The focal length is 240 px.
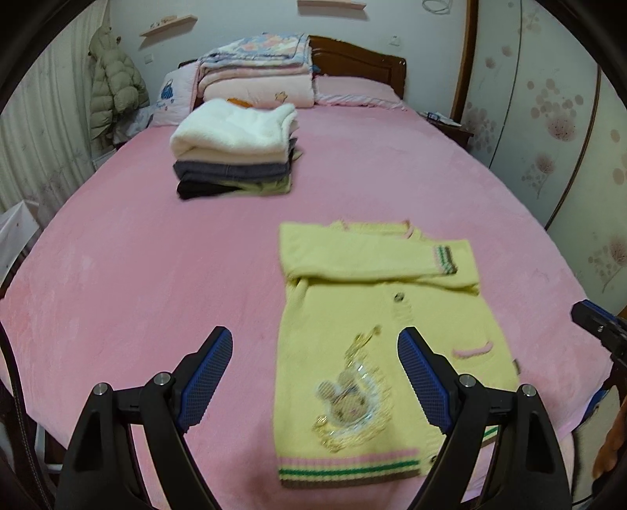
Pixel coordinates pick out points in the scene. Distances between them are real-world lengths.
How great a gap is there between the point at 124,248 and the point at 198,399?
0.461 metres

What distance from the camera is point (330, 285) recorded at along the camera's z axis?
1.055ft

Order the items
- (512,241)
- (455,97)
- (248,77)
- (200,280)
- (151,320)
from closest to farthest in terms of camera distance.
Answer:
(151,320), (200,280), (512,241), (248,77), (455,97)

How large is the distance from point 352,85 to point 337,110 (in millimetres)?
413

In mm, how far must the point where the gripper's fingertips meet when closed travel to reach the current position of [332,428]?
142

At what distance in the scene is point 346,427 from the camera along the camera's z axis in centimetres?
19.6

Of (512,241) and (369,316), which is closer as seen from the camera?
(369,316)

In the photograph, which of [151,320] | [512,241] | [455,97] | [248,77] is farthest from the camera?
[455,97]

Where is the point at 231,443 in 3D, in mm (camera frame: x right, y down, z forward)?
(-80, 176, 182)

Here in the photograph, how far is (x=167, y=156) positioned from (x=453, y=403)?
96.8 cm

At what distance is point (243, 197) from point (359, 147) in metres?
0.453

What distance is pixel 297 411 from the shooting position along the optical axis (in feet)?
0.686

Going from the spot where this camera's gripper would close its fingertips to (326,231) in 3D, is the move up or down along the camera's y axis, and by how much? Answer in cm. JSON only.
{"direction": "up", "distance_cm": 9.1}

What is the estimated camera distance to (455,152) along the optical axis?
0.818 metres

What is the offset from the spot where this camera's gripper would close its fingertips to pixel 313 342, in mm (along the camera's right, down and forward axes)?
(1, 52, 133)

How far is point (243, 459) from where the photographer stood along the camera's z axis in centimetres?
17.1

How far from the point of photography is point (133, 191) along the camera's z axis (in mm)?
534

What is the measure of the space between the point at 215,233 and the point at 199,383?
37.8cm

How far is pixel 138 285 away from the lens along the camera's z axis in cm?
31.7

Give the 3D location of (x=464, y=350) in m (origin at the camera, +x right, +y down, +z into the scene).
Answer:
(0.192, 0.106, 0.246)

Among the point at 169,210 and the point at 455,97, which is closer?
the point at 169,210

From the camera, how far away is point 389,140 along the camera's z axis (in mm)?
813

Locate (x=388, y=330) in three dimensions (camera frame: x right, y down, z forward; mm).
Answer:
(92, 77, 274)

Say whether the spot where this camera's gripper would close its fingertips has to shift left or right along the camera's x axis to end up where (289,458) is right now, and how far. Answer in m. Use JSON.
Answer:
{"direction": "left", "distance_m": 0.021}

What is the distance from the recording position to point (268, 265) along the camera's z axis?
0.352 meters

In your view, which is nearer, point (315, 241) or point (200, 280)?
point (200, 280)

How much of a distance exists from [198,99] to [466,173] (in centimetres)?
138.7
